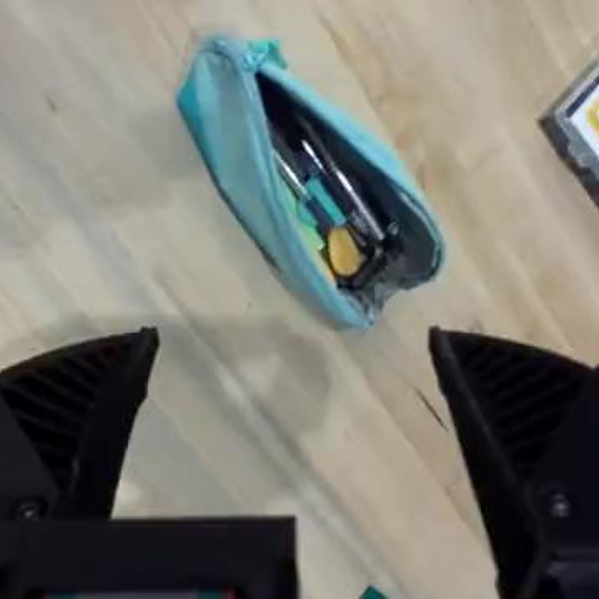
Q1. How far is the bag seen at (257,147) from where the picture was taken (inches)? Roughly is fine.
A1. 16 in

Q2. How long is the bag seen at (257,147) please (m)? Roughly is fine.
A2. 0.23 m

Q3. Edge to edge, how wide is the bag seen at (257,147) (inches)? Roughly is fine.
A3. 4 in

